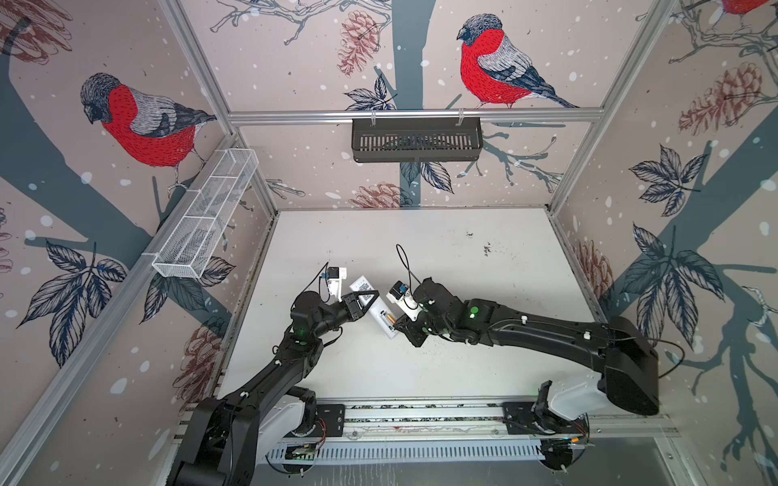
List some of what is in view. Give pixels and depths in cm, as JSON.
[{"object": "white perforated cable duct", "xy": [413, 449], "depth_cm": 71.2}]
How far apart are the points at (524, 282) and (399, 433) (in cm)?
62.1
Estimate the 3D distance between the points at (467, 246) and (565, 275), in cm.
34.9
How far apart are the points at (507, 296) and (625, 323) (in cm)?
53.8
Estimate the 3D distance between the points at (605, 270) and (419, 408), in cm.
72.9
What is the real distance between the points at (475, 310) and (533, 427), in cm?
40.2
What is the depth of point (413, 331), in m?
0.677
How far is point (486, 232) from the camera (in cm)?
116.1
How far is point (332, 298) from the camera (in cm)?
75.5
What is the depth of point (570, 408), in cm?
59.0
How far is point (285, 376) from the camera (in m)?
0.557
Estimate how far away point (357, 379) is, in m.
0.838
